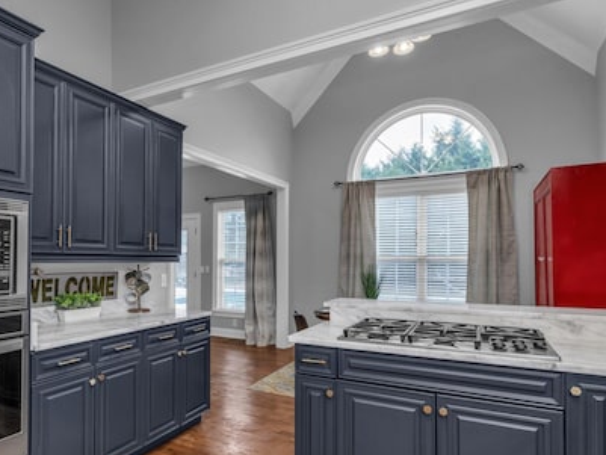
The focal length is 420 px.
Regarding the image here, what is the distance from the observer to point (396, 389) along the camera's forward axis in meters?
2.08

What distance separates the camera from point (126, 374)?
246 cm

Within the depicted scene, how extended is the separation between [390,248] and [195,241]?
3251 millimetres

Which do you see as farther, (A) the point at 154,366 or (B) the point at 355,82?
(B) the point at 355,82

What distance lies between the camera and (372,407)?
2.11 meters

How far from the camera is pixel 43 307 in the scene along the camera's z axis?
2.63 m

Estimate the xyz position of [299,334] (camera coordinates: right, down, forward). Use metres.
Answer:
(-0.03, 0.61, 2.34)

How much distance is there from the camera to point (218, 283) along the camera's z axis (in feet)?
22.9

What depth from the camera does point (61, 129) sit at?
239 cm

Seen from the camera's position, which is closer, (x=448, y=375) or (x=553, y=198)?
(x=448, y=375)

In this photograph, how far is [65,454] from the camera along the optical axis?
2.04 metres

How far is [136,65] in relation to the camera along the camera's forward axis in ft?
10.2

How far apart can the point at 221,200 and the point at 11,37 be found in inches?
196

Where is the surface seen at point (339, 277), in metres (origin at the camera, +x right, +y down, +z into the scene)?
(0.47, 0.72, 6.03)

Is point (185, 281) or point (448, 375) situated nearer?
point (448, 375)

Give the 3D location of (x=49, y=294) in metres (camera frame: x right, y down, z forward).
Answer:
(-1.79, 0.47, 2.72)

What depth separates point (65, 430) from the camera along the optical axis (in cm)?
205

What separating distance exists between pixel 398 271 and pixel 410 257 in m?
0.24

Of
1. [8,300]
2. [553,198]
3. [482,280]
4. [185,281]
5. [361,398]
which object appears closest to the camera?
[8,300]

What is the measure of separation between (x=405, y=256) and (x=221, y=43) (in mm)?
4052

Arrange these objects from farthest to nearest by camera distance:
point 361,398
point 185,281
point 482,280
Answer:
1. point 185,281
2. point 482,280
3. point 361,398

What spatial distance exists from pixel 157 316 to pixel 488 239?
13.5ft

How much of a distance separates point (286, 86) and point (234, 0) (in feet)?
10.7
